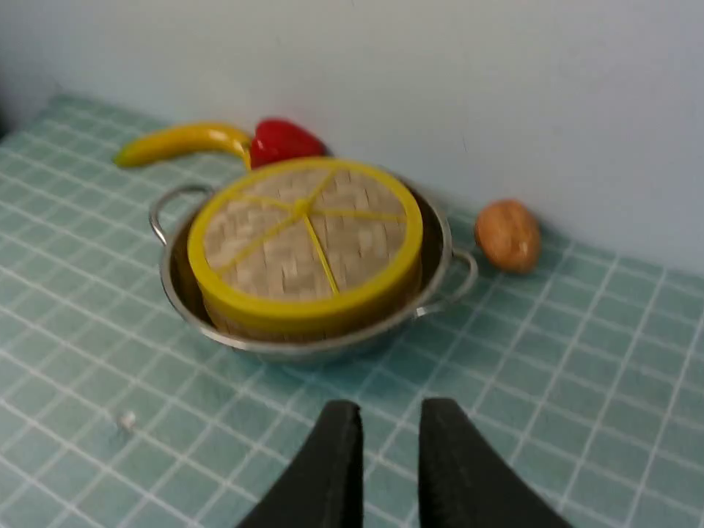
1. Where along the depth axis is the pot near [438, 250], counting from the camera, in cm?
63.7 centimetres
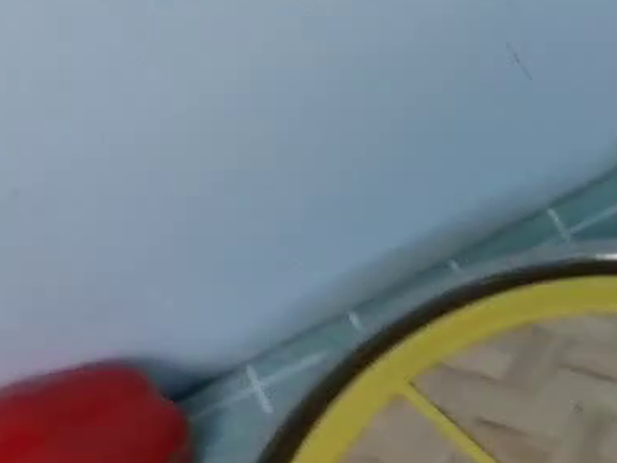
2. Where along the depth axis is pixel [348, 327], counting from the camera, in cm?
58.6 centimetres
